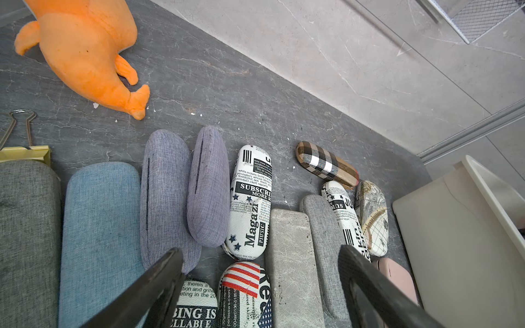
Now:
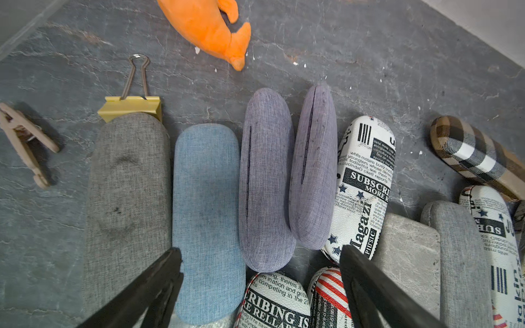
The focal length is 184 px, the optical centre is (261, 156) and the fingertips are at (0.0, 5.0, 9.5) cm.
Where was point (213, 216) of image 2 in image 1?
[112, 240]
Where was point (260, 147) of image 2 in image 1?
[157, 171]
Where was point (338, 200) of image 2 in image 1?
[233, 206]
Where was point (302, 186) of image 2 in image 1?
[195, 195]
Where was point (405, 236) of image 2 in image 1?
[285, 222]
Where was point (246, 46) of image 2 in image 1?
[146, 101]
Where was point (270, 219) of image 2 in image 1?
[169, 226]
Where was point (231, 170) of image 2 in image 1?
[131, 197]
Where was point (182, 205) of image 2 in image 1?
[75, 236]
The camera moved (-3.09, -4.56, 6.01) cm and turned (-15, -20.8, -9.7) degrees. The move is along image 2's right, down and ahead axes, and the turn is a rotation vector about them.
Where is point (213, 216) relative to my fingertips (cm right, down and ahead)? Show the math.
Match in image 1: (112, 240)
Lens distortion: small
Without the rotation = (112, 240) rotated by (15, 20.8, 9.7) degrees = (200, 162)
Parallax in y = 162 − 216 = -54 px
Pixels from centre = 162 − 156 = 6 px
Depth = (focal length × move down − pixels from centre × move ahead) ÷ parallax = (184 × (-4.56) − 6 × 6.01) ÷ (-54) = (-839.04 − 36.06) ÷ (-54) = -875.1 ÷ (-54) = 16.2 cm
Right of the camera ≈ -4.3 cm
Down from the camera ≈ 5.0 cm
Offset = (right, down, depth) − fingertips = (-4.3, 5.0, 16.2) − (0.0, 5.0, 9.5) = (-4.3, 0.0, 6.7) cm
If I closed now, would that point be between the fingertips? no
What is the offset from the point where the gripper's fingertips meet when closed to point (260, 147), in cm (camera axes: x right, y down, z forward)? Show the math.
Match in image 1: (157, 171)
Lens distortion: small
Without the rotation = (157, 171) rotated by (15, 20.8, 9.7) degrees = (235, 112)
Parallax in y = 112 − 147 = -35 px
Pixels from centre = 112 − 156 = -44 px
Depth = (focal length × move down − pixels from centre × move ahead) ÷ parallax = (184 × (-4.56) − (-44) × 6.01) ÷ (-35) = (-839.04 − (-264.44)) ÷ (-35) = -574.6 ÷ (-35) = 16.4 cm
Right of the camera = (x − centre x) × depth ÷ focal length = (260 − 261) × 16.4 ÷ 184 = -0.1 cm
Down from the camera = (y − centre y) × depth ÷ focal length = (147 − 156) × 16.4 ÷ 184 = -0.8 cm
Offset = (right, down, depth) − fingertips = (-0.1, -0.8, 16.4) − (0.0, 5.0, 9.5) = (-0.1, -5.8, 6.9) cm
If I closed now, would that point be between the fingertips? no
